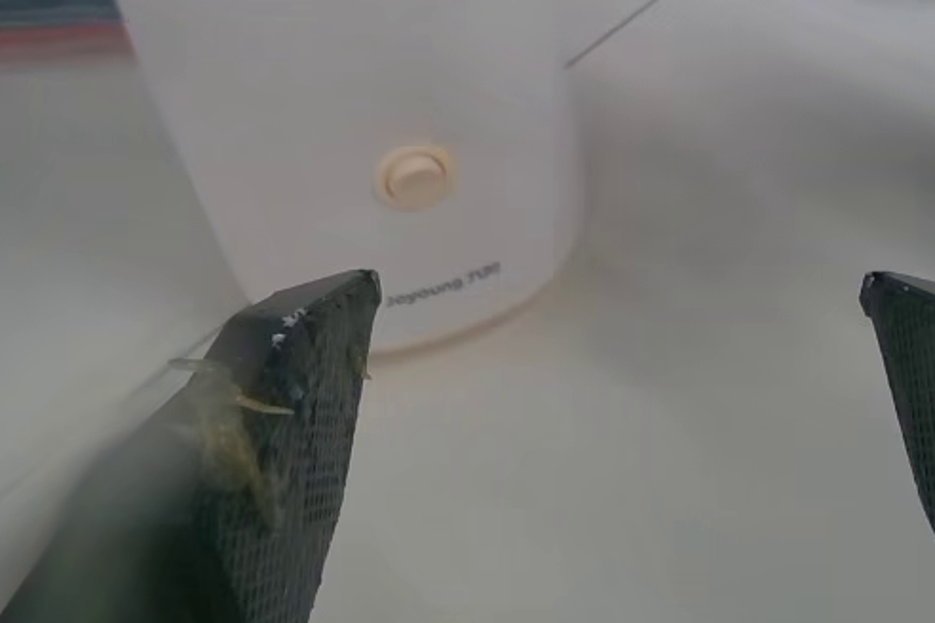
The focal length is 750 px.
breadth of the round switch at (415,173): 2cm.
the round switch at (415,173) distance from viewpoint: 21cm.
